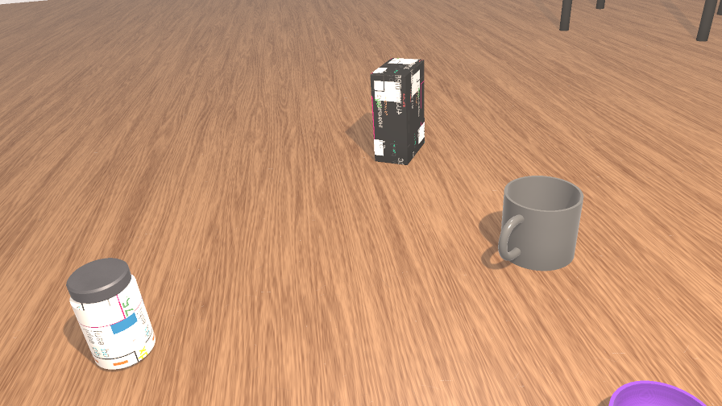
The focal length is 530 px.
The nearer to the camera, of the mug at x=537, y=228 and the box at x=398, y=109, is the mug.
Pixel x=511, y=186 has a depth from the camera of 66.4cm.
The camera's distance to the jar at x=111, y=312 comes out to 50.5cm.
